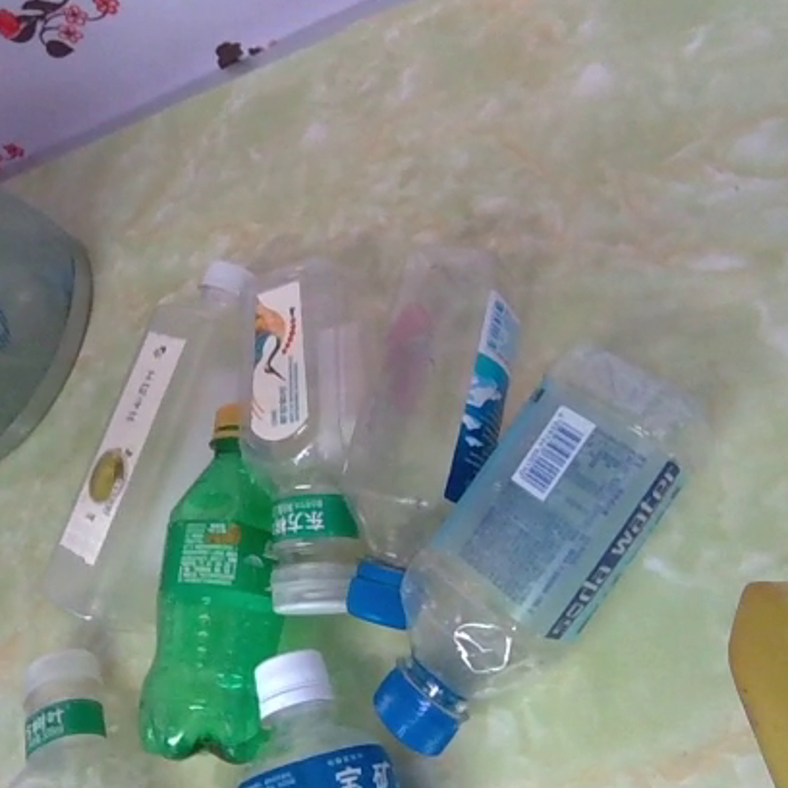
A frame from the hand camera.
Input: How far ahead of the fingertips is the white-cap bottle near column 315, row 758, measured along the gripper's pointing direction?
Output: 11.5 centimetres
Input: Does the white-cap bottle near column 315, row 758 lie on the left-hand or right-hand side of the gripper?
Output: left
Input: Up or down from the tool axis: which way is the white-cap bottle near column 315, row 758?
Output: down
